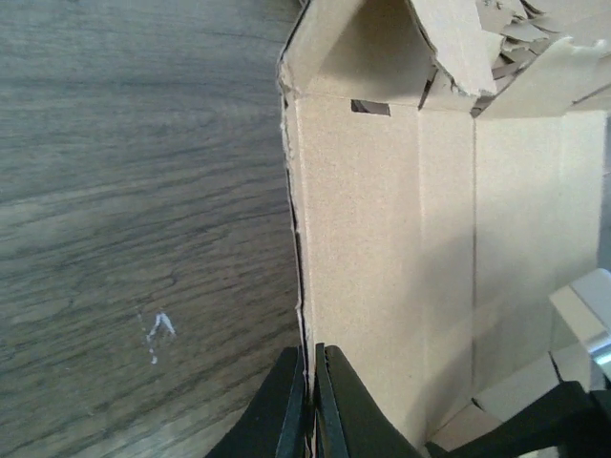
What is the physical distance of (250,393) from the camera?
183 millimetres

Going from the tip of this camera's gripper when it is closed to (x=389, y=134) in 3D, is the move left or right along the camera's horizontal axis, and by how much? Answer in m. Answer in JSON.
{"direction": "right", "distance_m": 0.028}

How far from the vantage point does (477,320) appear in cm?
19.3

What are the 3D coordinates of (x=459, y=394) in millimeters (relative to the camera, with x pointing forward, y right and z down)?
(194, 78, 85)

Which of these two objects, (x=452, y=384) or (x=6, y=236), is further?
(x=452, y=384)

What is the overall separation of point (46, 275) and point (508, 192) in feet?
0.757

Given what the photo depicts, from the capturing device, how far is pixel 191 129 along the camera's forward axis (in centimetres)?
22.5

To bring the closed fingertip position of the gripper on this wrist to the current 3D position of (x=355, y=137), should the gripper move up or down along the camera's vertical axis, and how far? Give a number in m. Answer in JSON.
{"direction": "up", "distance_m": 0.066}

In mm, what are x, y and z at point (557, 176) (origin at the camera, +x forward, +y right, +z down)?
(232, 155, -35)

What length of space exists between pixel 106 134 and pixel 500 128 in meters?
0.209

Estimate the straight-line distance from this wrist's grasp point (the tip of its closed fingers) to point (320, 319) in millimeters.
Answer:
30

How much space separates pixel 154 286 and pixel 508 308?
190mm

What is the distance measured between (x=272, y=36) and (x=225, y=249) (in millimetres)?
180

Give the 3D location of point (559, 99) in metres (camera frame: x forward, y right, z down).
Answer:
(0.211, 0.143, -0.076)

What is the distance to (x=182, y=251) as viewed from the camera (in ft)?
0.642

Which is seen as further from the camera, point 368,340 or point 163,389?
point 163,389

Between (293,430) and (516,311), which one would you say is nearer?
(293,430)

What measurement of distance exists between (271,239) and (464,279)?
10.7 centimetres

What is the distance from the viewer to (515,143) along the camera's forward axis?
0.656ft

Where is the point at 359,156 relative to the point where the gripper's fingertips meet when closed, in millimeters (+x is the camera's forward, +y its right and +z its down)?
(31, 16, -60)

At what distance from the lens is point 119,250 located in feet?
0.599

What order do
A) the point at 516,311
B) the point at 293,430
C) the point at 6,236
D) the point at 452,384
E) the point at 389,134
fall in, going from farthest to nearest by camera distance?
the point at 516,311 > the point at 452,384 > the point at 6,236 > the point at 389,134 > the point at 293,430

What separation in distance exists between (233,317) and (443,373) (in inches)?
4.25

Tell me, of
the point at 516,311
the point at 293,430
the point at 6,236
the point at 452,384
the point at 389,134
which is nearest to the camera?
the point at 293,430

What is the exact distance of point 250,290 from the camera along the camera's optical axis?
0.203m

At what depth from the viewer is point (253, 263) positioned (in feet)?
0.689

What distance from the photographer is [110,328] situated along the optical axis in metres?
0.168
